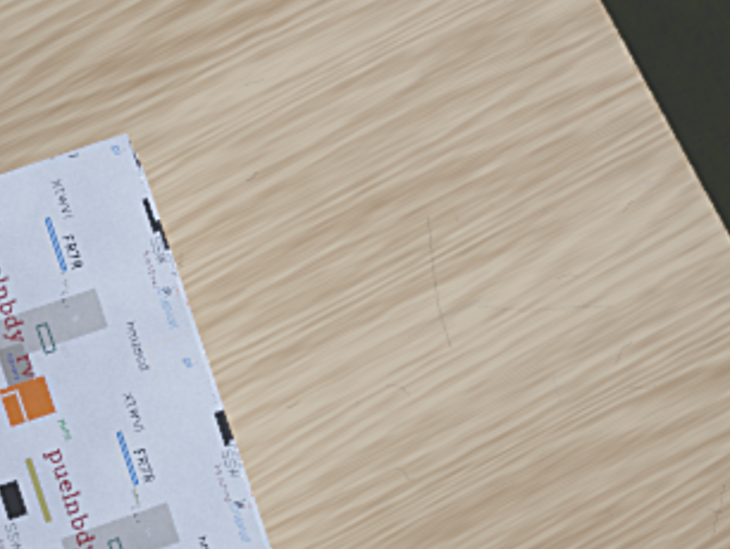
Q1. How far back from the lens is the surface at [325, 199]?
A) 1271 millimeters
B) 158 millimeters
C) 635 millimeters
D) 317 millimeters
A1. D

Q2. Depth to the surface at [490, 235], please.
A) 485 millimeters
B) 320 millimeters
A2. B

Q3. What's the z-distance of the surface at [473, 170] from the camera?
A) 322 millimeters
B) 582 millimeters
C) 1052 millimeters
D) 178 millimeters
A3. A

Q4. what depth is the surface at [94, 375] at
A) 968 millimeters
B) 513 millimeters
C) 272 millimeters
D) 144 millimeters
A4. C

